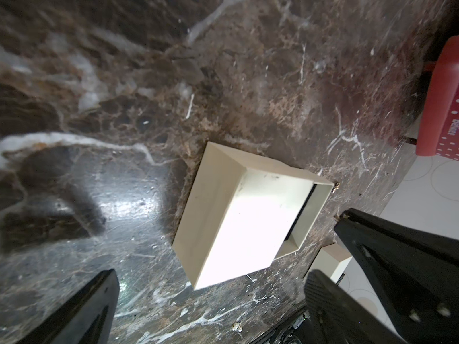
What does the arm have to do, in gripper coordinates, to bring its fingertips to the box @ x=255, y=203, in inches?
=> right 1.0 inches, up 0.9 inches, forward 1.2 inches
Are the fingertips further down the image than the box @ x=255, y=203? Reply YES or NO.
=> YES
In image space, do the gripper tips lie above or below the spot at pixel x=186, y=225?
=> below
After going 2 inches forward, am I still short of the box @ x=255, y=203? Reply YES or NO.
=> NO
